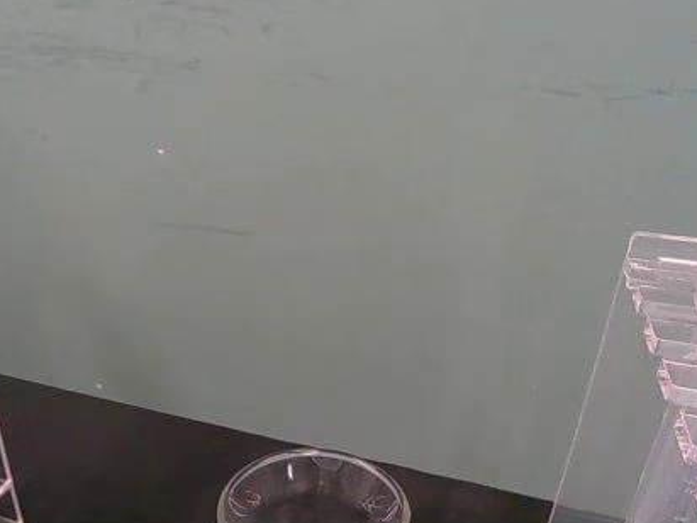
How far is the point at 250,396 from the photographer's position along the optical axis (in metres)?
0.87

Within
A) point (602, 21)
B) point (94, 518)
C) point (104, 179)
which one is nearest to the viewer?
point (94, 518)

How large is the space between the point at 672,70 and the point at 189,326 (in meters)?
0.59

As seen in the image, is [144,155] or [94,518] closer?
[94,518]

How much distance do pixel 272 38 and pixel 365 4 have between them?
98 millimetres

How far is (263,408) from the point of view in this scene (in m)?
0.88

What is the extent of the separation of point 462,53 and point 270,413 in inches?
19.80

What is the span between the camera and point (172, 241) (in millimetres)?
798

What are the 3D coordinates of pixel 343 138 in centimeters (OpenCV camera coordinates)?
(-0.7, -12.3, 69.2)

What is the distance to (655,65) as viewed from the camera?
0.59m

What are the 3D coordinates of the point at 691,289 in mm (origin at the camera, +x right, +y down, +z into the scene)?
(98, 9, 202)

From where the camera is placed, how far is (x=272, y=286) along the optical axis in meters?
0.79

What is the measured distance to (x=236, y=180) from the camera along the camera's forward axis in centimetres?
74.4

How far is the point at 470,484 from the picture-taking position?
0.37 meters

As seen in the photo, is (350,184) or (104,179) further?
(104,179)

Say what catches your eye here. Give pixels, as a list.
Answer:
- tall acrylic stand (665, 472)

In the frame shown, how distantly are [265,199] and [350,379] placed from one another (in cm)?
24.5

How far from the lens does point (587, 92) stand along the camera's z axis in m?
0.62
